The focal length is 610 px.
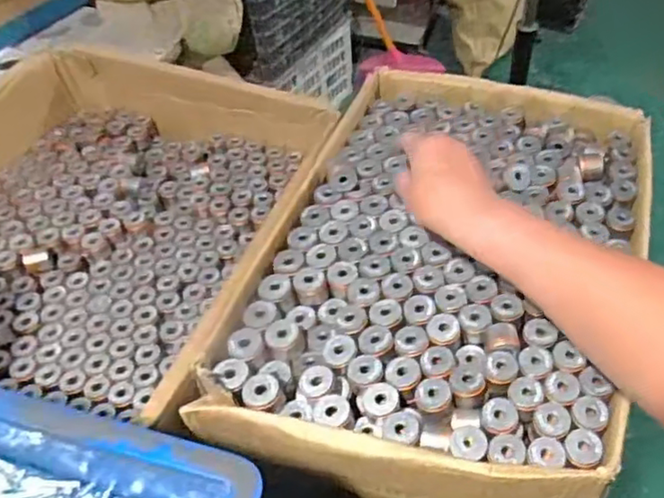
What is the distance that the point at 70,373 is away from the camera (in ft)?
2.022

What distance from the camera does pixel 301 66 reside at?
191.7cm

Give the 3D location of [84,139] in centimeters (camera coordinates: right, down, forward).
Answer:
(-28.5, -12.8, 81.5)

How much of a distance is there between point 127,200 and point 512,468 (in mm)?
528

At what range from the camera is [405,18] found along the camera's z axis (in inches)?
83.37

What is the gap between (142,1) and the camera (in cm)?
139.1

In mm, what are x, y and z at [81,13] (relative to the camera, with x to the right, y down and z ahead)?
(-459, -443, 1315)

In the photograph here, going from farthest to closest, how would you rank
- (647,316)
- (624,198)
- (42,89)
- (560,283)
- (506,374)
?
(42,89) > (624,198) > (506,374) > (560,283) > (647,316)

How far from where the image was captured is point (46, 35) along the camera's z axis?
1.286 m

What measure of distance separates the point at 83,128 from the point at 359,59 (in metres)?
1.482

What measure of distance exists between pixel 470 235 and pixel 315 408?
0.175m

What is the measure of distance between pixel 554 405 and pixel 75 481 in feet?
1.054

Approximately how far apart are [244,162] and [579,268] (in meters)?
0.474

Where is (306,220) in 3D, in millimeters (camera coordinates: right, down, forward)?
(-20, -26, 594)

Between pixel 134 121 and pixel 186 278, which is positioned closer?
pixel 186 278

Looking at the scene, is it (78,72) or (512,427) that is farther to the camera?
(78,72)

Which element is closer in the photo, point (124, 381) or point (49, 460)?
point (49, 460)

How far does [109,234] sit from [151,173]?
107 millimetres

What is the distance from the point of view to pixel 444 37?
2355 millimetres

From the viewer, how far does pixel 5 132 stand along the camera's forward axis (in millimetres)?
788

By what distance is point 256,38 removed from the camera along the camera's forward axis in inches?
66.14

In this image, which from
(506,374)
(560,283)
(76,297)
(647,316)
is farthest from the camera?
(76,297)

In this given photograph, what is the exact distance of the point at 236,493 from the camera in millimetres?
310
